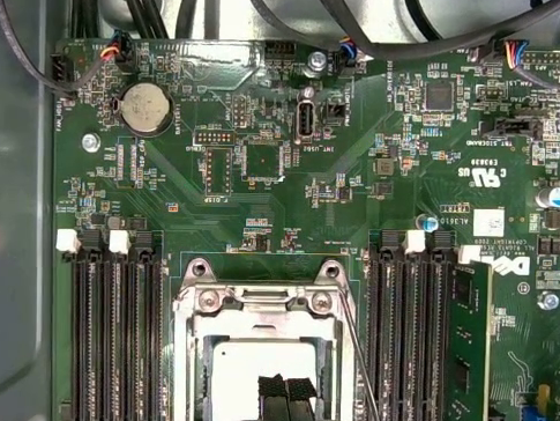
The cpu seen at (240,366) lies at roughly 7 inches from the camera.
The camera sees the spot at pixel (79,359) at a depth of 7 inches.
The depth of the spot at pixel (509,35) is 7 inches.
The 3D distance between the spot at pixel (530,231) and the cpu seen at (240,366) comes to 5 inches.
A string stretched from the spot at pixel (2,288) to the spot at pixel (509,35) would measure 9 inches.
